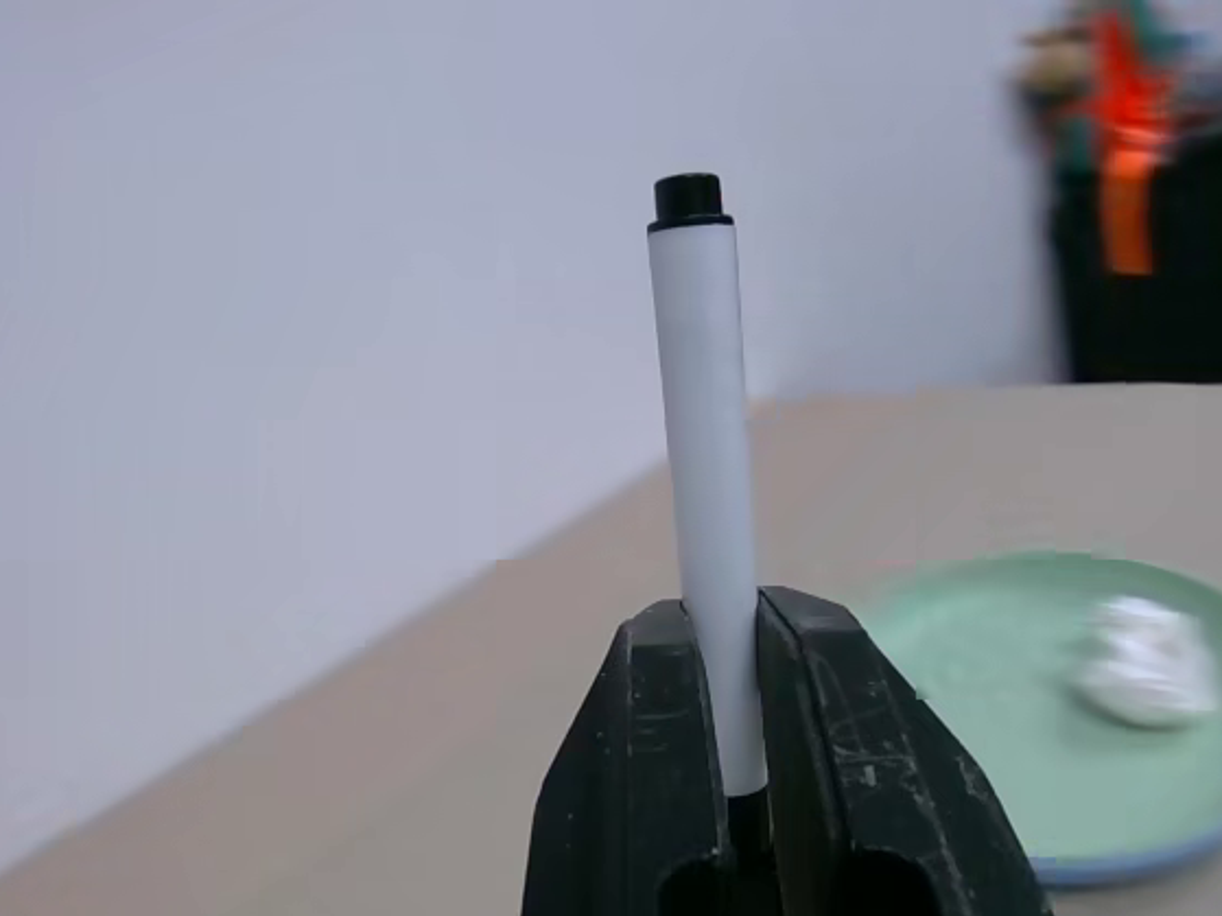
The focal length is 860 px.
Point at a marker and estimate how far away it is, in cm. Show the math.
Location: (691, 239)
Edges: (685, 174), (744, 795)
Size in the image = √((744 - 685)² + (795 - 174)²) = 624 px
Physical size ≈ 6.5 cm
Depth = focal length · physical size / size in the image = 860 · 6.5 / 624 = 9.0 cm
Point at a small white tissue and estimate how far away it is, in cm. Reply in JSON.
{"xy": [1148, 667], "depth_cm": 35.4}
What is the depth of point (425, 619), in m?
0.593
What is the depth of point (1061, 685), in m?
0.363
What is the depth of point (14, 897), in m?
0.443
